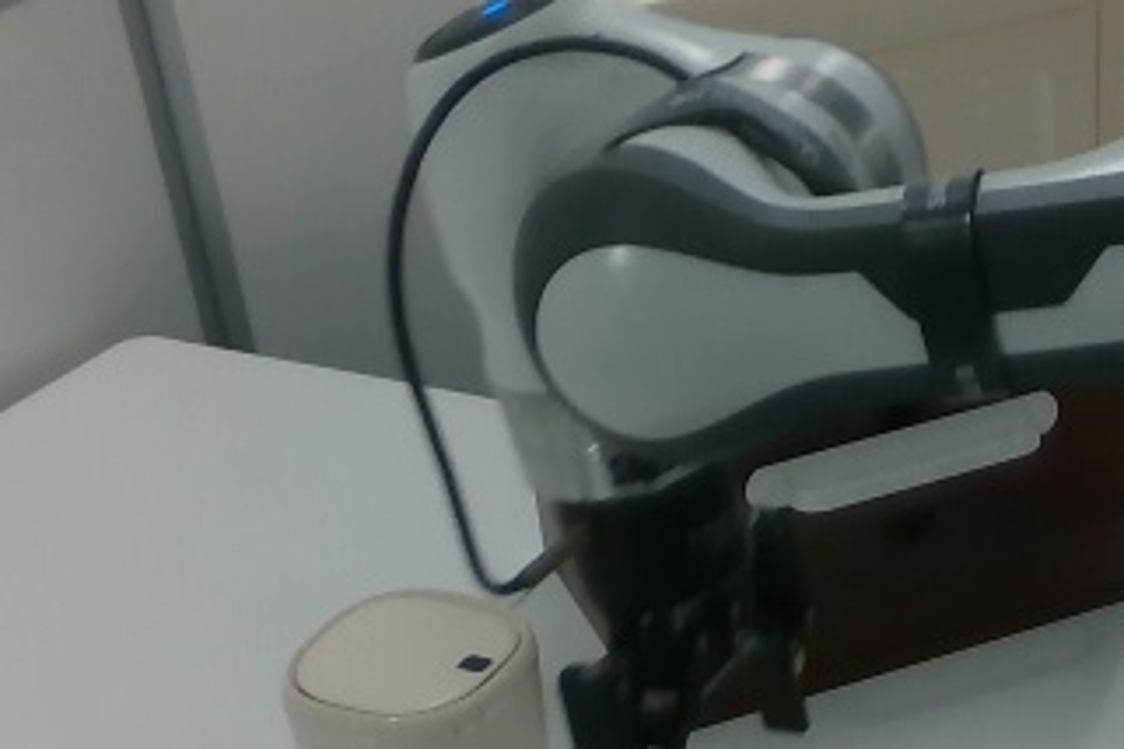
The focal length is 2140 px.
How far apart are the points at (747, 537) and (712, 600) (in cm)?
4.0
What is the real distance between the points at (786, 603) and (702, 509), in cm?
12.6
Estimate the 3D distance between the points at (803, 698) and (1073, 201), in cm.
37.6
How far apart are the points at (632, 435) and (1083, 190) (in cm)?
16.1
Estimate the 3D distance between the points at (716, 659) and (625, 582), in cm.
6.8
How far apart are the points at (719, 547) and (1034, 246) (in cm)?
25.5
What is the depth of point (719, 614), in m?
0.878
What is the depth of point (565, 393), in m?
0.669
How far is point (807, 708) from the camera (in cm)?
94.1
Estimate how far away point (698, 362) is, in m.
0.645
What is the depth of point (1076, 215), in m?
0.600
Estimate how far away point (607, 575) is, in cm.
83.1
